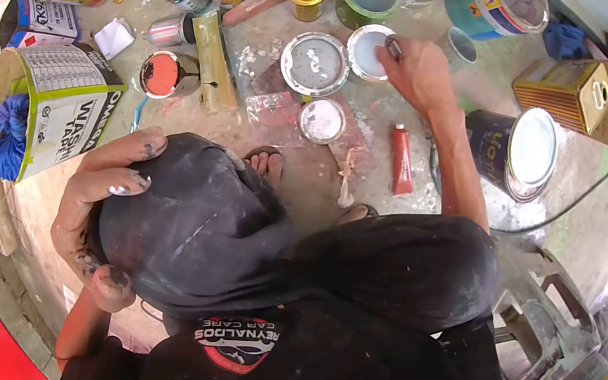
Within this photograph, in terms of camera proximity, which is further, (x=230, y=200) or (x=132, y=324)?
(x=132, y=324)

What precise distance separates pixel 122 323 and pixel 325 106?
118.0 centimetres

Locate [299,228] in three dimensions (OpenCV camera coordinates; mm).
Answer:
(-10, 99, 687)

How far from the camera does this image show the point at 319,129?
0.561 meters

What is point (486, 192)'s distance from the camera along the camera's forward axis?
628 mm

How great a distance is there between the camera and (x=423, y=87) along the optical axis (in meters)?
0.294

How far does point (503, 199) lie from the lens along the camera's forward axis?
2.074ft

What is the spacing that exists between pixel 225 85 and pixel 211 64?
6.0 cm

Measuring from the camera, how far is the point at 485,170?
0.480 metres

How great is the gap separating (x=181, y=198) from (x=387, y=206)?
57.4cm

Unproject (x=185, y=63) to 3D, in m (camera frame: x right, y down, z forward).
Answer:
(-0.235, -0.253, 0.453)

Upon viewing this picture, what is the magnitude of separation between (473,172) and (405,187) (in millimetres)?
299

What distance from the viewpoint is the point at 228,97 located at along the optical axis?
548 millimetres

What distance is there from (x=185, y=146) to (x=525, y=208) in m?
0.942

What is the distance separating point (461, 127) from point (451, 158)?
0.045 m

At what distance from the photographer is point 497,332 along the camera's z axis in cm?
64.5

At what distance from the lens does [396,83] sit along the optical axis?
1.067 feet

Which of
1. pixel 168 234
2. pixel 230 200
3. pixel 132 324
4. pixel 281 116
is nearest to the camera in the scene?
pixel 168 234

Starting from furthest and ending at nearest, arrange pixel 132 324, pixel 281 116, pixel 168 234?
pixel 132 324, pixel 281 116, pixel 168 234

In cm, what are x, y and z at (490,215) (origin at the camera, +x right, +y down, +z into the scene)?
(54.7, 7.1, 64.0)

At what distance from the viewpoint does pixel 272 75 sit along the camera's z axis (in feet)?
1.706

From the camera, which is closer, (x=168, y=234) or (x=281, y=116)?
(x=168, y=234)

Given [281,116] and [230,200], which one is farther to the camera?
[281,116]
